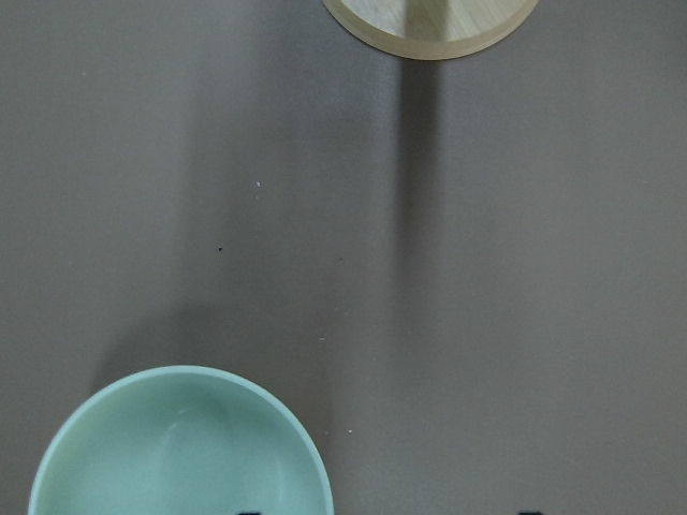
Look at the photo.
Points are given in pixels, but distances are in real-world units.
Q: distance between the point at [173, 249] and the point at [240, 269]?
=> Roughly 4.1 cm
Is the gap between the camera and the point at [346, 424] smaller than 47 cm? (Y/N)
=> Y
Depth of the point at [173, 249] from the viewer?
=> Roughly 28.7 cm
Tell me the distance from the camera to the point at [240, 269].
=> Roughly 28.6 cm
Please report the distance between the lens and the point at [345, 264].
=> Roughly 28.6 cm
